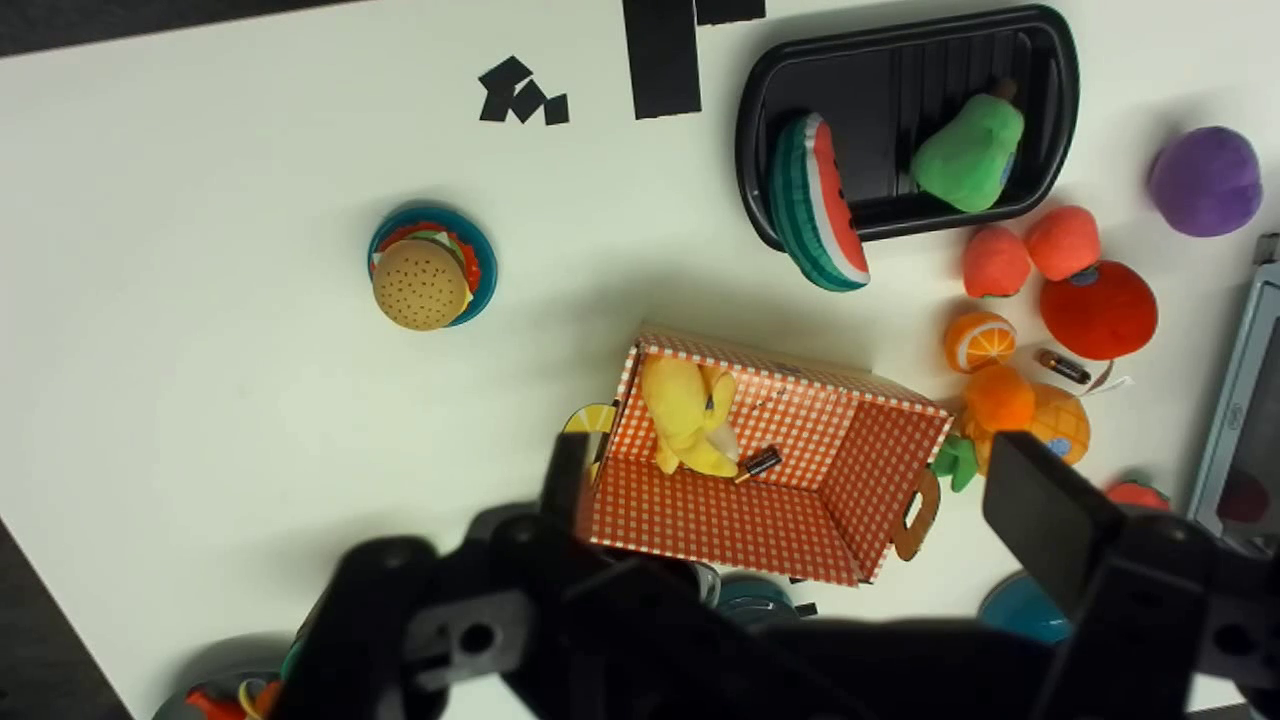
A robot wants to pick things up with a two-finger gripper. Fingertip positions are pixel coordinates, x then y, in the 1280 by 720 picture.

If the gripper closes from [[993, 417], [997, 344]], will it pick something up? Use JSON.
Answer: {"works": true}

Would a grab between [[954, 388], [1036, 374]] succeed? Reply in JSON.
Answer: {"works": true}

